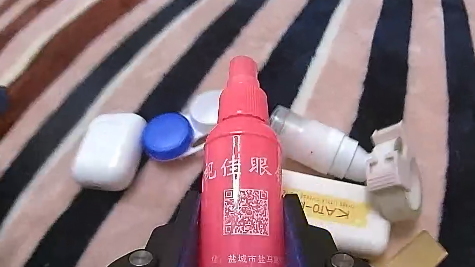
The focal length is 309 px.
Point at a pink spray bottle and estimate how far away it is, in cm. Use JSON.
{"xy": [241, 218], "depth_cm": 9.7}
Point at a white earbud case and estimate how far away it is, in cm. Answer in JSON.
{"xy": [108, 151], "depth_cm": 16.9}
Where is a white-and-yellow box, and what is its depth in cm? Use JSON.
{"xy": [338, 218], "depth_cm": 13.3}
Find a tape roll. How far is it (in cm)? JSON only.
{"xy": [396, 192], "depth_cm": 12.1}
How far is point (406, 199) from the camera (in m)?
0.120
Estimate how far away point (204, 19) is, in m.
0.270
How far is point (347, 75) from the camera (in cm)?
20.6
